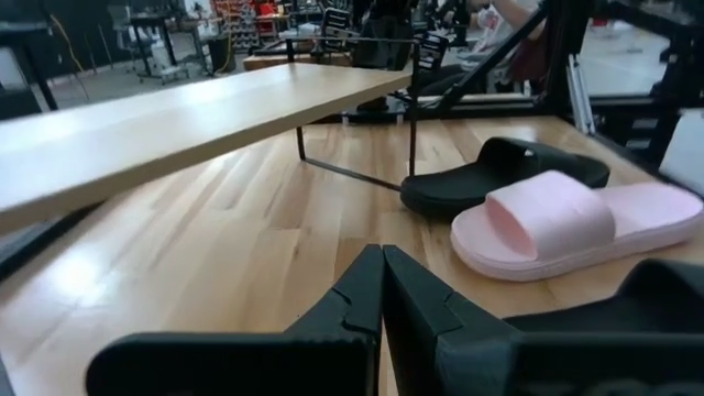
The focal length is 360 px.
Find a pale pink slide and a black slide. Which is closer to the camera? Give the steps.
Pale pink slide: pixel (551, 227), depth ≈ 29.7 cm
Black slide: pixel (438, 194), depth ≈ 38.8 cm
Depths: 29.7 < 38.8
Closer: pale pink slide
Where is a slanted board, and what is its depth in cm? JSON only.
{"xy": [81, 153], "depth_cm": 21.6}
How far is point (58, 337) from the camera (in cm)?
28.0
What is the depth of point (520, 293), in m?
0.299
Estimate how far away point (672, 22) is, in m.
0.684
